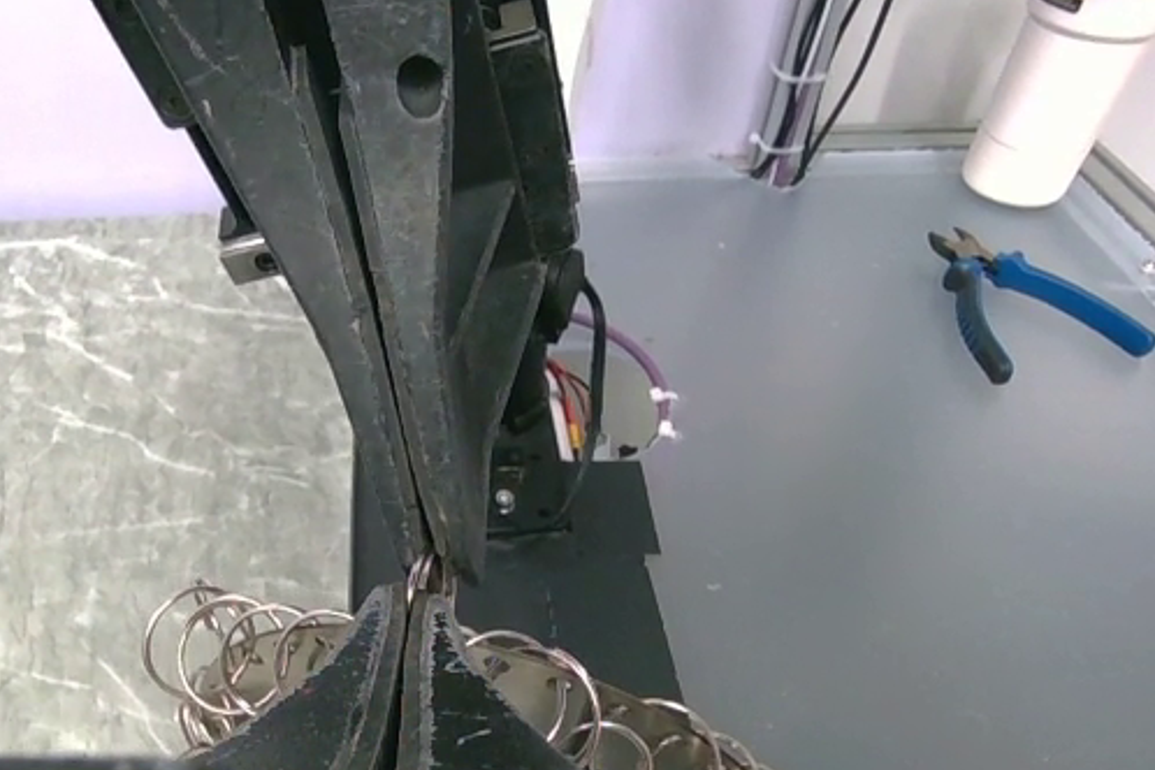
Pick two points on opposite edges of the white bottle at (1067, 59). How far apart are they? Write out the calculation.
Actual size ≈ 7.5 cm
Endpoints: (1022, 33), (1118, 89)
Apparent size = √((1118 − 1022)² + (89 − 33)²) = 111 px
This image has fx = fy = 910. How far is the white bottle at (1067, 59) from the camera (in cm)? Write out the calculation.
Depth = focal length × actual size / apparent size = 910 × 7.5 / 111 = 61.5 cm
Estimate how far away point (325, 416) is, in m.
0.54
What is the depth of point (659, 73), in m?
0.69
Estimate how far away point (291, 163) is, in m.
0.14
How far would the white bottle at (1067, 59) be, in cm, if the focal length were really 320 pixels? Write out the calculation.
Depth = focal length × actual size / apparent size = 320 × 7.5 / 111 = 21.6 cm
